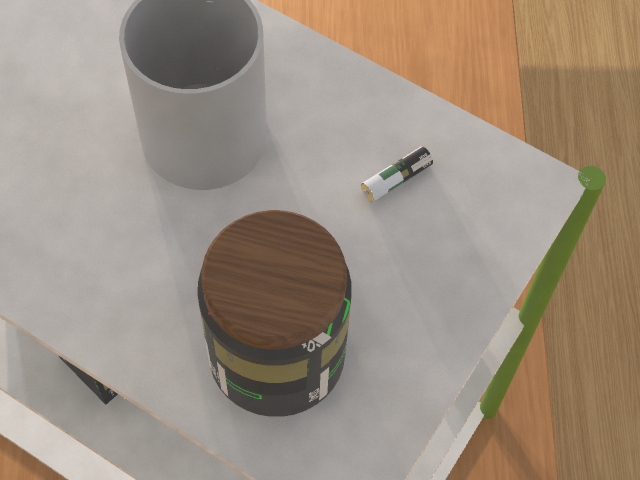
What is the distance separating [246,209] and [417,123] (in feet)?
0.441

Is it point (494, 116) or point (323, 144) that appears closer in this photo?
point (323, 144)

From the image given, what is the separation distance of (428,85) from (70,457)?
0.596 meters

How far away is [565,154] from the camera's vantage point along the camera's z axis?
2.072m

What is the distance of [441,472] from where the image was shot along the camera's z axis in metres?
1.166

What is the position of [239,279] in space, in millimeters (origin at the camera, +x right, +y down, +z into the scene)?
(-42, 21, 614)

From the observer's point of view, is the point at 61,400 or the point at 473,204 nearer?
the point at 473,204

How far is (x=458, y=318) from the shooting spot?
0.735 metres

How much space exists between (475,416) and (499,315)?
1.568 feet

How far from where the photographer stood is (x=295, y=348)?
61.5 centimetres

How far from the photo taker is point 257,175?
0.780 metres

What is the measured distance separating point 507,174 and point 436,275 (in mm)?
91

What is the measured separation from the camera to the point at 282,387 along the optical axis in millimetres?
652

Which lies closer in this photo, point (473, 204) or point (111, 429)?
point (473, 204)

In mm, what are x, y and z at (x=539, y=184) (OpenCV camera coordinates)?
(147, -37, 781)

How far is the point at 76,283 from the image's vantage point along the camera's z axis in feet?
2.431

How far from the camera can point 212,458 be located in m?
0.929
